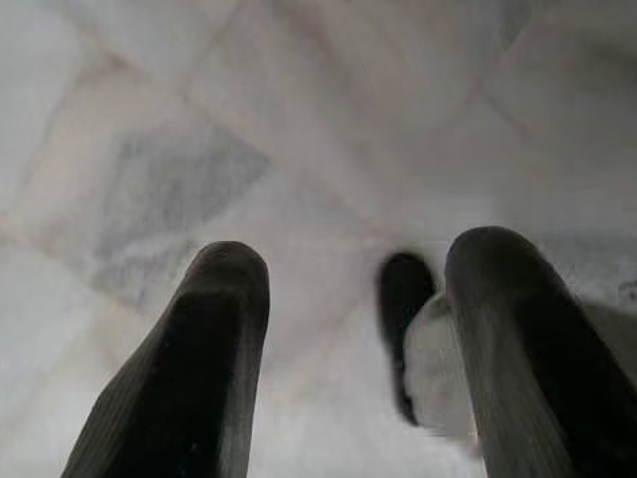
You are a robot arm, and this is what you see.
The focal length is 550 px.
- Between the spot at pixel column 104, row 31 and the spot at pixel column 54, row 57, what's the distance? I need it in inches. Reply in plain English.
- About 2.7 in.
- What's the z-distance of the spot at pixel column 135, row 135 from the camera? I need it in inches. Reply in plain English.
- 25.6 in from the camera.
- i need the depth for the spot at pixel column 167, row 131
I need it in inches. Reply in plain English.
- The spot at pixel column 167, row 131 sits about 25.4 in away.
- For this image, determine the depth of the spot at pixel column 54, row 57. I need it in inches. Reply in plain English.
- About 25.7 in from the camera.
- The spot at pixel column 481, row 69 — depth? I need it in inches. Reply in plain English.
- Roughly 24.1 in from the viewpoint.
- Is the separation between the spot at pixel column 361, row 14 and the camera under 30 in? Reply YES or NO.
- YES
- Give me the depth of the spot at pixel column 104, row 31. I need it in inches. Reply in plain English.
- 25.4 in, roughly.
